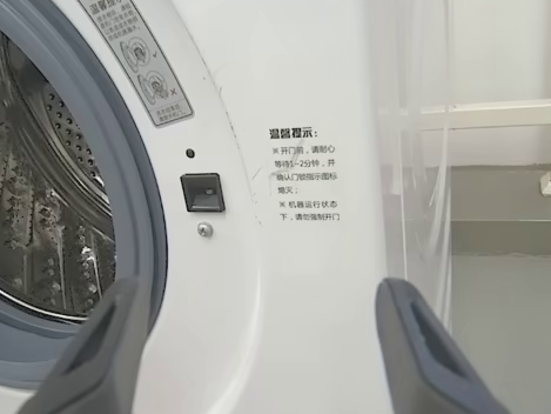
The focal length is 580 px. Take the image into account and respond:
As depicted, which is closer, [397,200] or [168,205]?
[397,200]

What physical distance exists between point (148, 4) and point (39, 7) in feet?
0.22

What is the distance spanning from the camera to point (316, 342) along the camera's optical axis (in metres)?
0.31

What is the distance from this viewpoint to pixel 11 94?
0.72 metres

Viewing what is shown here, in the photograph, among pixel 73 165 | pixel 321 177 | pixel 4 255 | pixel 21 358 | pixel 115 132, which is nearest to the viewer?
pixel 321 177

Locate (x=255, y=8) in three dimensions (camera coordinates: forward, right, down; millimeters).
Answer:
(240, -8, -83)

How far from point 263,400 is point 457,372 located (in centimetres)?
27.5

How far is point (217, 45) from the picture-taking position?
25.1 cm

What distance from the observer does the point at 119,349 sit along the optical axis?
0.09 metres

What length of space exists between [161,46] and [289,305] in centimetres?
14.7

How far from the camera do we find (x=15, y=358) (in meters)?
0.45

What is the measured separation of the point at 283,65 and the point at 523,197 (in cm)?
91.7

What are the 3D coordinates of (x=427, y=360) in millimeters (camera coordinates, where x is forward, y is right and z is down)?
(79, 20, 21)

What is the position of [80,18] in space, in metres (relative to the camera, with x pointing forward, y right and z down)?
(0.287, -0.099, -0.096)

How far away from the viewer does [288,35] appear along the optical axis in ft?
0.79

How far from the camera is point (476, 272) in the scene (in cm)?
101.3

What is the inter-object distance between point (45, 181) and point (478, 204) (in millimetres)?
742

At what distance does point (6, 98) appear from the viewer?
712 mm

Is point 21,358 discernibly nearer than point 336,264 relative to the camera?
No

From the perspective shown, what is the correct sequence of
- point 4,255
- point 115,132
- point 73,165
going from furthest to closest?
1. point 73,165
2. point 4,255
3. point 115,132

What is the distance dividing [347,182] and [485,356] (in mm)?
658

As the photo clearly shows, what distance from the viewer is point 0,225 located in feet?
2.25

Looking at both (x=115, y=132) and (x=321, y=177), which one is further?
(x=115, y=132)
